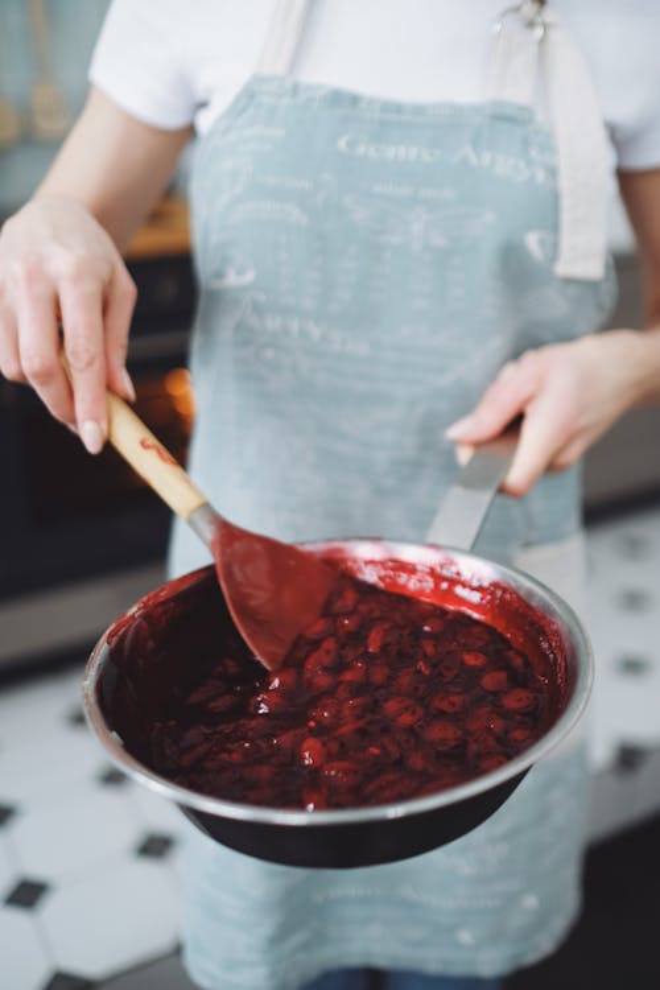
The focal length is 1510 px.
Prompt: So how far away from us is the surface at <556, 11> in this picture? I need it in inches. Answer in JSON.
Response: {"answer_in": 36}

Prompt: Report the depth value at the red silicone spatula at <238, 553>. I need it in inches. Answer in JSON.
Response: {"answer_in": 30}

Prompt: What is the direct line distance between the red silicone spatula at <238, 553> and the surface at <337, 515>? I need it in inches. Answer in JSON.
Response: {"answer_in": 10}

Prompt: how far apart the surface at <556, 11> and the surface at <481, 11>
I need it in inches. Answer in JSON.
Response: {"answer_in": 2}

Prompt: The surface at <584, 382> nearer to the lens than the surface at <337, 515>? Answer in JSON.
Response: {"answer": true}

